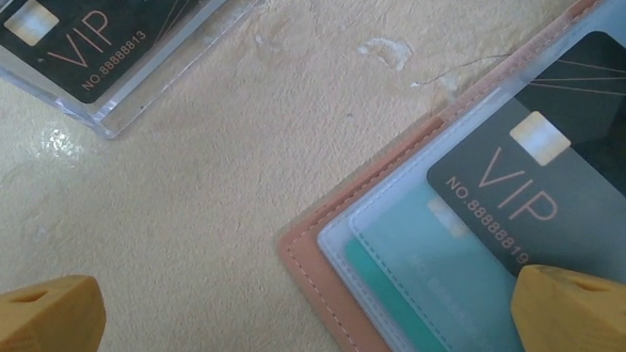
Compute the x-y correction (end-effector frame, no approach) needed to point the gripper at the dark VIP credit card seen at <561, 172>. Answer: Adjust 2.4 inches to the right and 0.9 inches up.
Can you confirm the teal credit card seen at <412, 325> lies to the right of the end effector? (Y/N) Answer: Y.
how far in front of the tool tip is the dark VIP credit card seen at <561, 172>, along the approach Answer: Approx. 0.6 inches.
What is the depth gap between the gripper fingertips and the salmon-pink card holder seen at <321, 273>, along the approach direction only? Answer: Looks like 0.7 inches.
